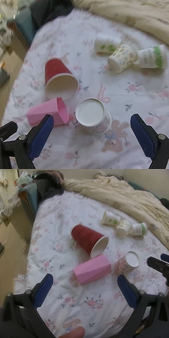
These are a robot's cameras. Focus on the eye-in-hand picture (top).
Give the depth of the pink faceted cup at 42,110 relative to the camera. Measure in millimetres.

216 millimetres

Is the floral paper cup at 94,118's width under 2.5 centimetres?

no

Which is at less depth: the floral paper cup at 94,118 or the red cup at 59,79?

the floral paper cup

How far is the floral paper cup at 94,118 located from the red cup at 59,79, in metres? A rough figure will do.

0.12 metres

